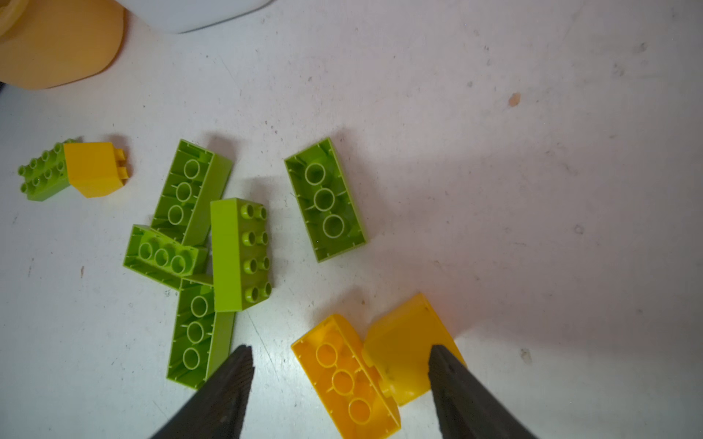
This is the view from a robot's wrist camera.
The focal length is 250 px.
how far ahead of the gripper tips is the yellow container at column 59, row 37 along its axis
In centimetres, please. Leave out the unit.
16.1
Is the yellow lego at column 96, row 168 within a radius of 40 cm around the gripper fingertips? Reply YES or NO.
YES
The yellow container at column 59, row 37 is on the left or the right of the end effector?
left
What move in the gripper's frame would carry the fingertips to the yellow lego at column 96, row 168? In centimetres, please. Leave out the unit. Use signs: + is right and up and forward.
-18.8, 3.3, 13.1
